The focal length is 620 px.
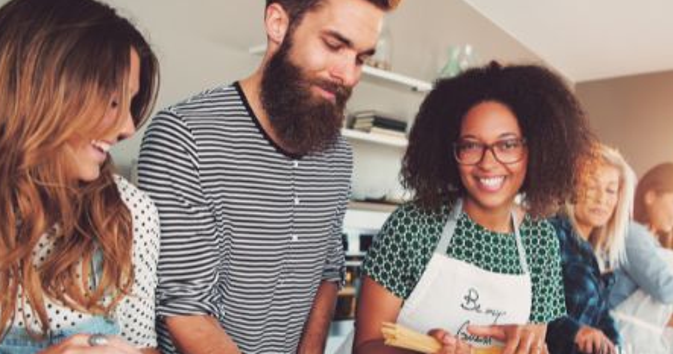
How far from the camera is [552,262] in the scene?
1636 mm

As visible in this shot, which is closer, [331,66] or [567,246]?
[331,66]

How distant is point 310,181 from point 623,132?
201 inches

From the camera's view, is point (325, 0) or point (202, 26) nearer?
point (325, 0)

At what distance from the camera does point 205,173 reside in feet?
4.36

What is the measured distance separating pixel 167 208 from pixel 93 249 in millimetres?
226

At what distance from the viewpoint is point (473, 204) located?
5.18 ft

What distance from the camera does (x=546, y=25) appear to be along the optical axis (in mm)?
5118

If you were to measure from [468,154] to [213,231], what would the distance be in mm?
631

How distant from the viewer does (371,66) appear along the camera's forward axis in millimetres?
3936

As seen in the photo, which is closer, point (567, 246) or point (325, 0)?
point (325, 0)

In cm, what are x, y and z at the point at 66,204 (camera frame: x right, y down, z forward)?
(-43, 4, 101)

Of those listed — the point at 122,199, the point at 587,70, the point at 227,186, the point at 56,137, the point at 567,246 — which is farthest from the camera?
the point at 587,70

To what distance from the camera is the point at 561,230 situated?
2138 mm

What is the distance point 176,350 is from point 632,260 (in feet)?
6.67

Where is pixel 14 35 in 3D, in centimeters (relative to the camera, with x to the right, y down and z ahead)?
(-48, -21, 96)

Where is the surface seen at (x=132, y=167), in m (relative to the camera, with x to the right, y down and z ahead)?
(-0.94, -0.04, 2.92)

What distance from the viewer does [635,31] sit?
4.93 metres

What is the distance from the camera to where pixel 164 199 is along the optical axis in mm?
1275

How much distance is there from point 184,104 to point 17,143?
1.53 feet

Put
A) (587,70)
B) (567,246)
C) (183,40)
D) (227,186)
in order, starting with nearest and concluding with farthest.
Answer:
(227,186) → (567,246) → (183,40) → (587,70)

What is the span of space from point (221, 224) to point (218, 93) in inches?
11.7

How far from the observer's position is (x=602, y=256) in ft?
8.21
